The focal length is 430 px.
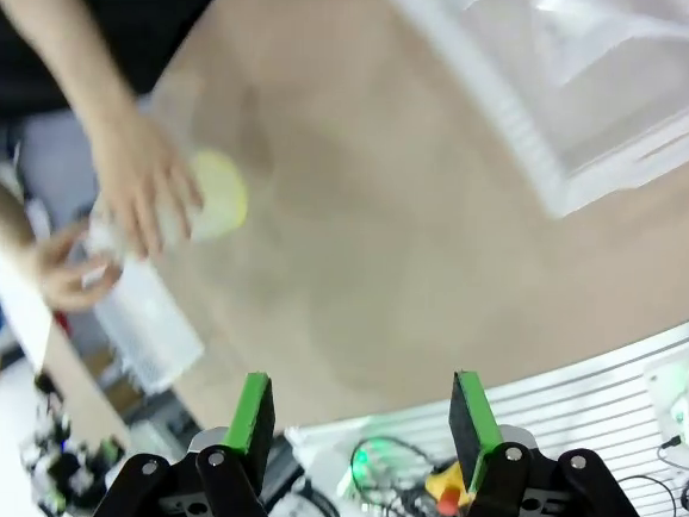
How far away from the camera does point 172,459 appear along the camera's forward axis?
1612mm

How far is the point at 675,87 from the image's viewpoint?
0.263 meters

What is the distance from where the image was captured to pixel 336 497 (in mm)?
812

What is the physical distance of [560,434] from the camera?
595mm

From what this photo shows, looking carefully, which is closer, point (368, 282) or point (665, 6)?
point (665, 6)

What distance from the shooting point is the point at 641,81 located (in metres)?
0.279

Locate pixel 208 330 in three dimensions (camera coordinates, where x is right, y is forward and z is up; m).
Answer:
(-0.245, 0.746, -0.128)

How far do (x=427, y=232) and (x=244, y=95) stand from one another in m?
0.278

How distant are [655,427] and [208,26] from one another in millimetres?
844

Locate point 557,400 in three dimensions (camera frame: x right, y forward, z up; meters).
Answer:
(0.322, 0.579, -0.213)

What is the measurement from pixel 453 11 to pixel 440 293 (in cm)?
29.1

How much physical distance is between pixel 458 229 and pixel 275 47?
28.8cm

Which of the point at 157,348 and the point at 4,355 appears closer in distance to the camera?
the point at 157,348

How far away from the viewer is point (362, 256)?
0.503 m

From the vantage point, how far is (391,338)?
52.7cm

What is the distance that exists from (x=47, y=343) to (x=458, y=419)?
2.048 meters

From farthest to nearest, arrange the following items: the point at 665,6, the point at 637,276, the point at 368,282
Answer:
1. the point at 368,282
2. the point at 637,276
3. the point at 665,6

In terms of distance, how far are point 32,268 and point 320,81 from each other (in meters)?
0.396

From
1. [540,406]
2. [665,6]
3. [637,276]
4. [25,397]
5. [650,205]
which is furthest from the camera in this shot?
[25,397]

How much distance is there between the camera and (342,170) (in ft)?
1.550

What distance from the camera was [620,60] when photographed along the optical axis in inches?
11.12

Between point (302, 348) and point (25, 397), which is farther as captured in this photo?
point (25, 397)

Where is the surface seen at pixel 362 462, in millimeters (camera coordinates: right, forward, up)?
(39, 859, -437)
